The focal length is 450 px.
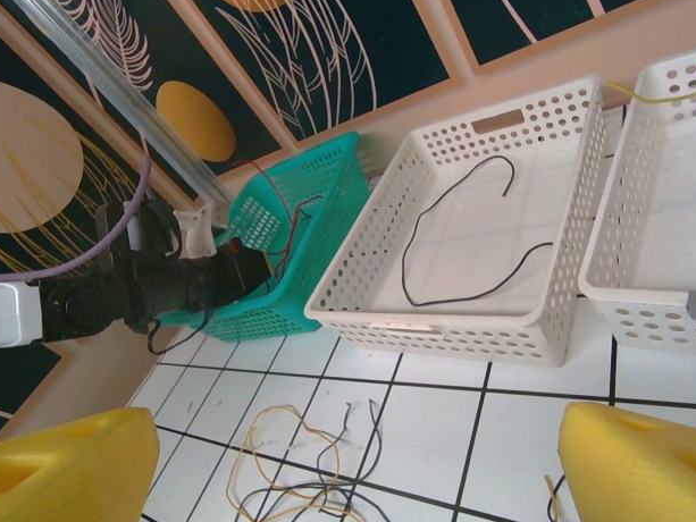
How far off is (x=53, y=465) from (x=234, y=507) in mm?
450

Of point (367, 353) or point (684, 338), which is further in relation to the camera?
point (367, 353)

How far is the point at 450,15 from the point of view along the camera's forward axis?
56.3 cm

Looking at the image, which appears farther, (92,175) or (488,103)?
(92,175)

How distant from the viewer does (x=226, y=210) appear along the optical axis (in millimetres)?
1013

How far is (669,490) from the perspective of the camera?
0.206 feet

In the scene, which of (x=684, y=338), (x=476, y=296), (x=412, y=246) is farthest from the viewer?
(x=412, y=246)

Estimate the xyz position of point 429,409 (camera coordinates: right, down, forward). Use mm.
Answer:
(75, 136, 410)

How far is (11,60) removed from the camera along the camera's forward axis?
0.74 meters

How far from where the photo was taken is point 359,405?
46.0cm

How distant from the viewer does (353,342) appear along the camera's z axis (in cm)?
50.5

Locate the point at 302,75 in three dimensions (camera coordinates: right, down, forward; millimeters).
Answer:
(-72, -293, 708)

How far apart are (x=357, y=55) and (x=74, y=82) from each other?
540 mm

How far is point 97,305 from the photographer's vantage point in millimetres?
421

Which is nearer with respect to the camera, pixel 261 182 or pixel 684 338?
pixel 684 338

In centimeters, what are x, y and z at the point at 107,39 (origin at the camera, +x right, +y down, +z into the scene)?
(-43.1, -39.7, 79.6)

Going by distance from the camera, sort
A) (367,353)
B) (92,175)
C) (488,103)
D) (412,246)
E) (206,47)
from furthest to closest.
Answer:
1. (92,175)
2. (206,47)
3. (488,103)
4. (412,246)
5. (367,353)

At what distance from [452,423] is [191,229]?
0.36m

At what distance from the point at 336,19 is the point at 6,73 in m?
0.56

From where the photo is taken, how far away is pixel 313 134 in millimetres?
792

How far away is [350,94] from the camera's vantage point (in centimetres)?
70.2

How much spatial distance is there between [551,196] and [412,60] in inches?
10.85

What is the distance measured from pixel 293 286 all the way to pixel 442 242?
0.634ft
